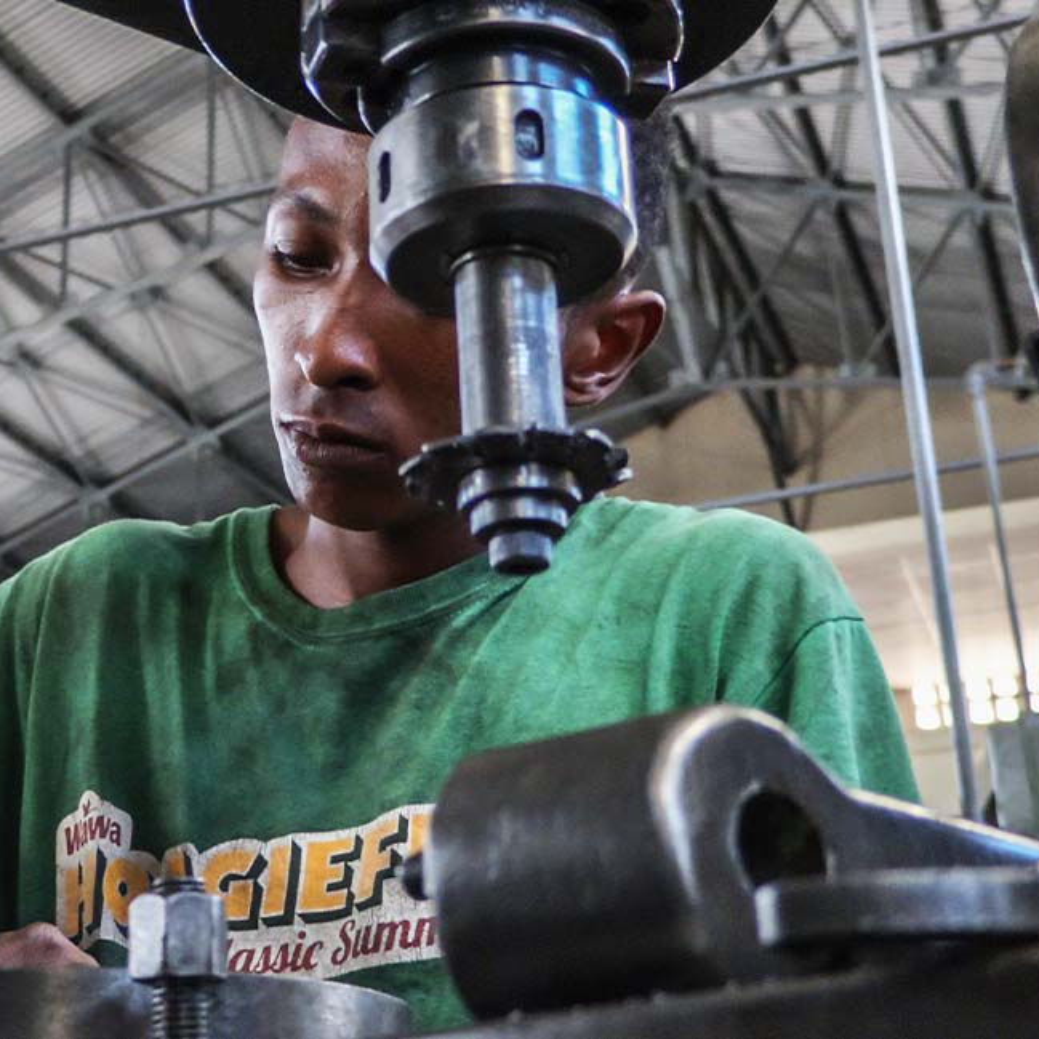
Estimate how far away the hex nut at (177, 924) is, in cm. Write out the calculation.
Edge pixels: (177, 878), (177, 979)
True size ≈ 2.4 cm
Apparent size = 979 - 878 = 101 px
Focal length ≈ 2080 px
Distance from the camera = focal length * true size / apparent size = 2080 * 2.4 / 101 = 49.4 cm
